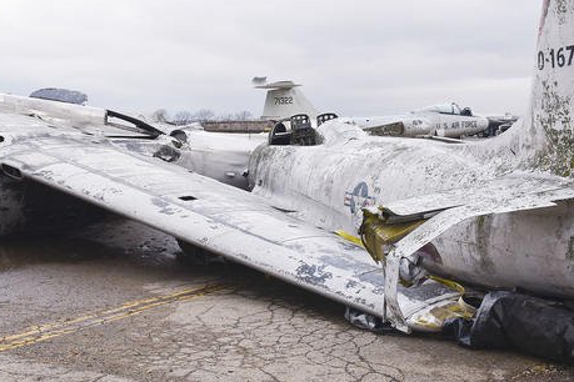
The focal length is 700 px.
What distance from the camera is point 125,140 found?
11.4m

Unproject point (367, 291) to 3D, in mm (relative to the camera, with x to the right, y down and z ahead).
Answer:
(663, 835, 5822)

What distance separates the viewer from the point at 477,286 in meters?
6.01

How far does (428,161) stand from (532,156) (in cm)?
156

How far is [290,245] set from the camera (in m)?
6.71

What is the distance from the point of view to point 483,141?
21.3 ft

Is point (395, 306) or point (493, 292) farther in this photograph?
point (493, 292)

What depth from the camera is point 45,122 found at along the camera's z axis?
1147 centimetres

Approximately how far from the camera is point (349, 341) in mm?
5510

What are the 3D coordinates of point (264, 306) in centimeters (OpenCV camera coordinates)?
(-21, 110, 664)

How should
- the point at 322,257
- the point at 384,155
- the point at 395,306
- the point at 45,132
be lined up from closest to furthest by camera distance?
1. the point at 395,306
2. the point at 322,257
3. the point at 384,155
4. the point at 45,132

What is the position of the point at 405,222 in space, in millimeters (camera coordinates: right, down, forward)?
(814, 218, 4806)

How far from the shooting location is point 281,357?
5.15 m

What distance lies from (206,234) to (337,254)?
1.37 meters

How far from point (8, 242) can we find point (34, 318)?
409 centimetres

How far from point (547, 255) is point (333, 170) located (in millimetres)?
3957

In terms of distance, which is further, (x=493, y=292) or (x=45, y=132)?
(x=45, y=132)

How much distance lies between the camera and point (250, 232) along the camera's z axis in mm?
7025

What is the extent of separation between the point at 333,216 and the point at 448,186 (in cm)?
234

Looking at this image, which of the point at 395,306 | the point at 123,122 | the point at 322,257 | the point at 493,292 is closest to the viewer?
the point at 395,306

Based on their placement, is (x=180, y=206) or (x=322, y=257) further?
(x=180, y=206)

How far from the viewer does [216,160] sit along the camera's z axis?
1218cm

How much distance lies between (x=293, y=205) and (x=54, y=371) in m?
5.16
